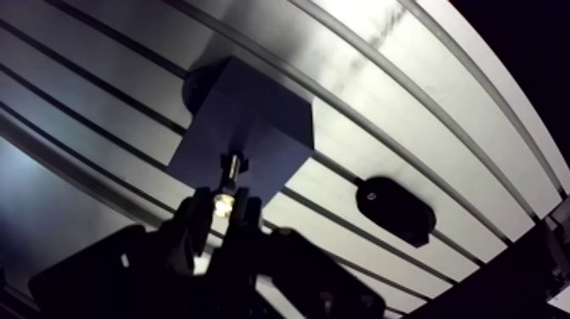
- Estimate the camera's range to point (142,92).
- Relative to the camera, point (142,92) sits at a depth of 26.0 cm.
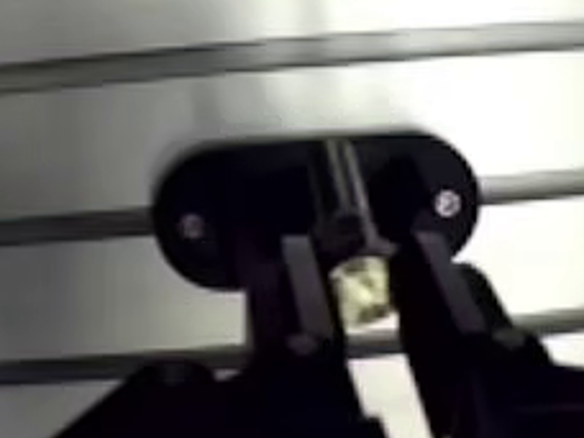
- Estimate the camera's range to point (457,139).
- Relative to the camera, point (457,139) sits at a depth of 31.8 cm.
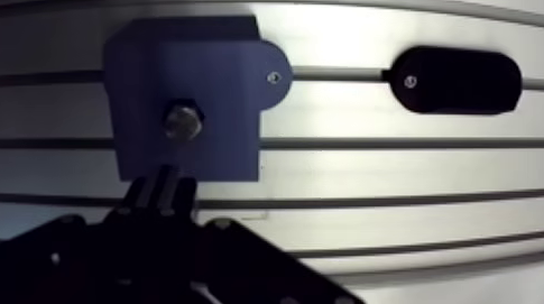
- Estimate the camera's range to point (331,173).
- Relative to the camera, point (331,173) sits at a depth of 30.8 cm.
